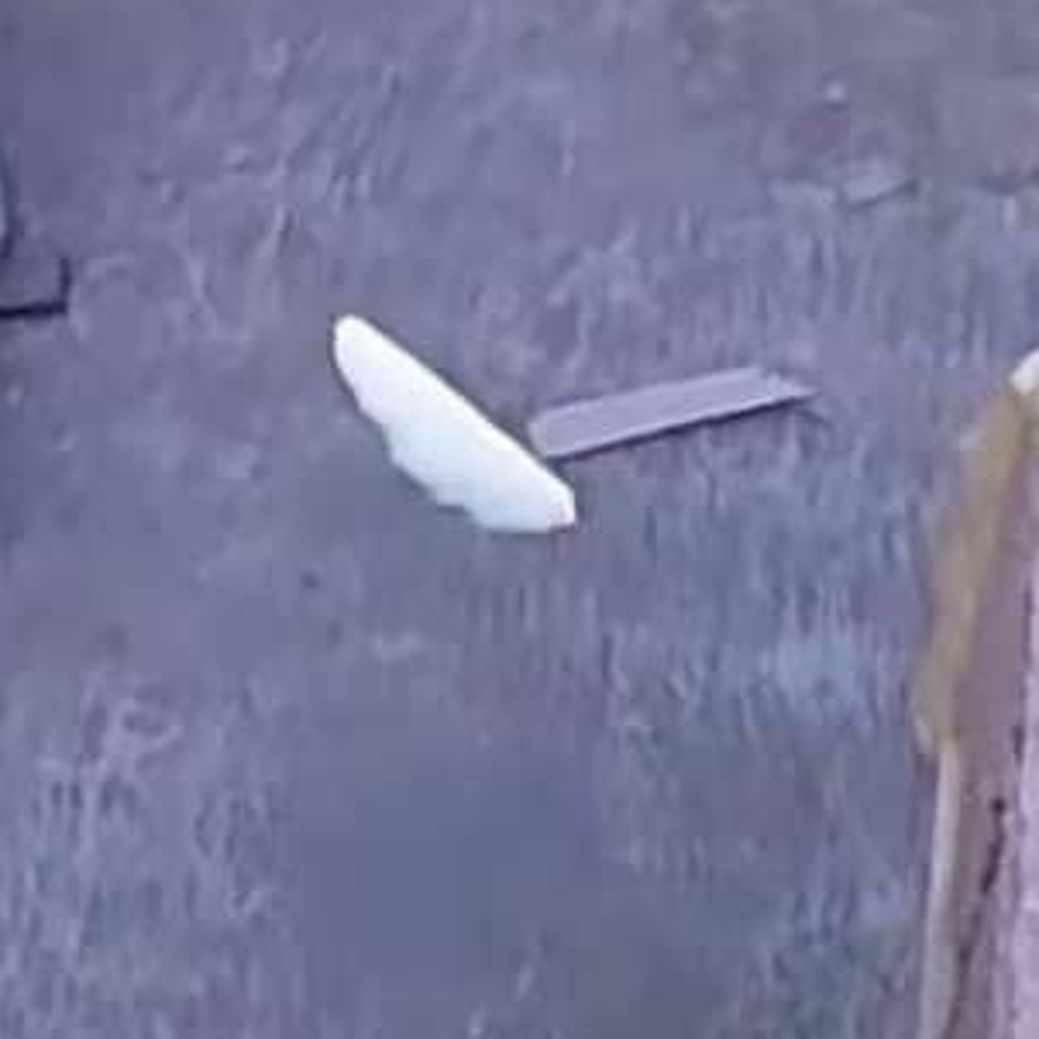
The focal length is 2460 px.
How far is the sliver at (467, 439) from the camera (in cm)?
132.8
